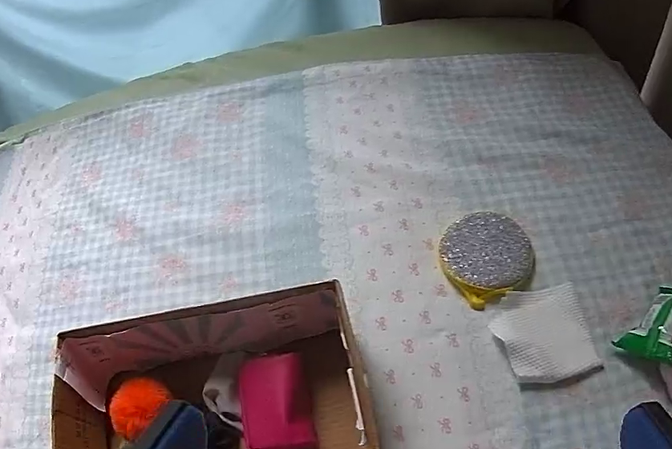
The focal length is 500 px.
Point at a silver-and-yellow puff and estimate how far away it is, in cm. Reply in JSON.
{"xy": [487, 251], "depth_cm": 55.8}
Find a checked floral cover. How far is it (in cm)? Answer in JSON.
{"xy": [216, 200], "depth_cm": 61.8}
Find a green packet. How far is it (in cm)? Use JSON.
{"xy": [664, 324], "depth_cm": 46.1}
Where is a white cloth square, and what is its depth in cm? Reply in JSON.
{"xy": [544, 344], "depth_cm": 50.7}
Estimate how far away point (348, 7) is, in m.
1.003
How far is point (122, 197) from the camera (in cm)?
62.6
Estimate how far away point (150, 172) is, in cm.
64.8
